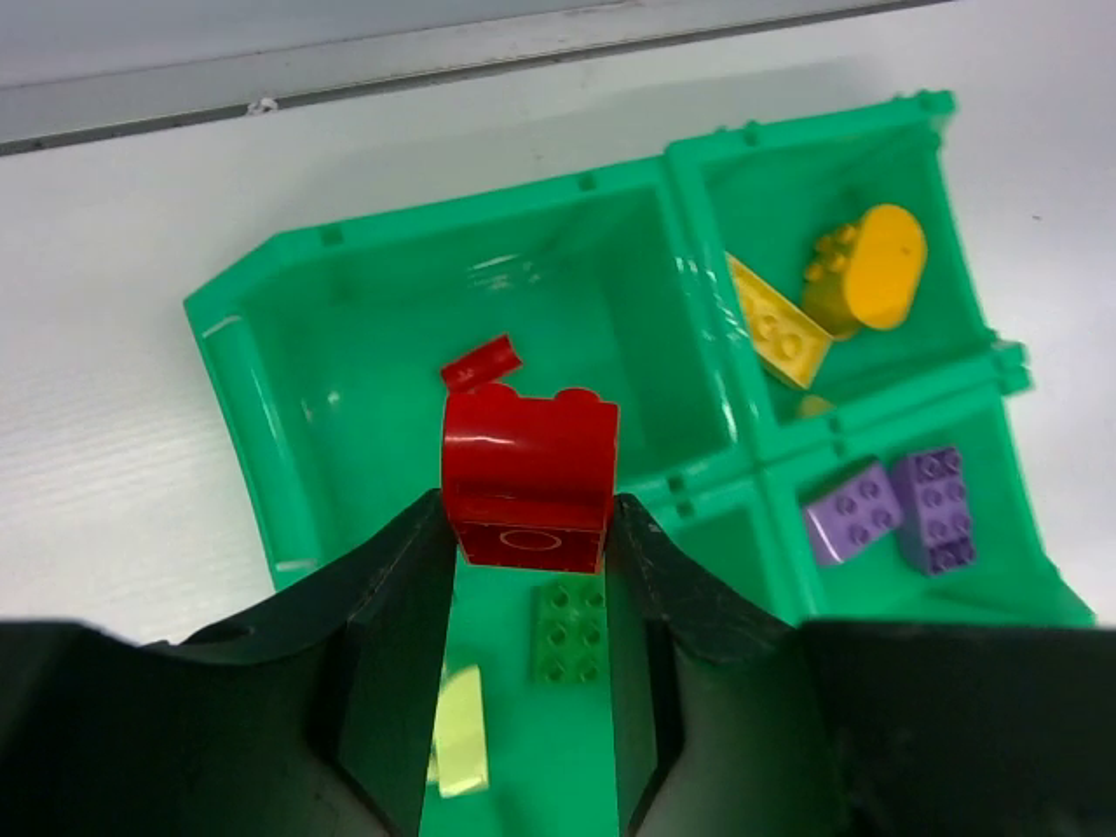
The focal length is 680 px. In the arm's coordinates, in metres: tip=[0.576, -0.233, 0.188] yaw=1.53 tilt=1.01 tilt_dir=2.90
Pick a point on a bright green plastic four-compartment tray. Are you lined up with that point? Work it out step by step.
Bright green plastic four-compartment tray: pixel (326, 332)
Going straight down, the gripper lands at: (525, 506)
Error right in the picture ≈ -0.045 m
Error up in the picture ≈ 0.071 m
Picture right, in the arm's axes = (cos(yaw), sin(yaw)) = (cos(1.53), sin(1.53)) = (0.041, 0.999)
Picture up, in the arm's axes = (-sin(yaw), cos(yaw)) = (-0.999, 0.041)
Move = error right × picture right + error up × picture up = -0.045 × (0.041, 0.999) + 0.071 × (-0.999, 0.041) = (-0.073, -0.042) m
Goal = tip + move = (0.576, -0.233) + (-0.073, -0.042) = (0.503, -0.275) m
Distance to move = √((-0.073)² + (-0.042)²) = 0.084 m
Lined up (within 0.02 m)? 0.084 ≥ 0.02, so no
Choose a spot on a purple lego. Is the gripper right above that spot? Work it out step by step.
Purple lego: pixel (858, 513)
Going straight down, the gripper lands at: (525, 506)
Error right in the picture ≈ 0.199 m
Error up in the picture ≈ -0.006 m
Picture right, in the arm's axes = (cos(yaw), sin(yaw)) = (cos(1.53), sin(1.53)) = (0.041, 0.999)
Picture up, in the arm's axes = (-sin(yaw), cos(yaw)) = (-0.999, 0.041)
Move = error right × picture right + error up × picture up = 0.199 × (0.041, 0.999) + (-0.006) × (-0.999, 0.041) = (0.014, 0.199) m
Goal = tip + move = (0.576, -0.233) + (0.014, 0.199) = (0.590, -0.034) m
Distance to move = √(0.014² + 0.199²) = 0.199 m
Lined up (within 0.02 m)? 0.199 ≥ 0.02, so no
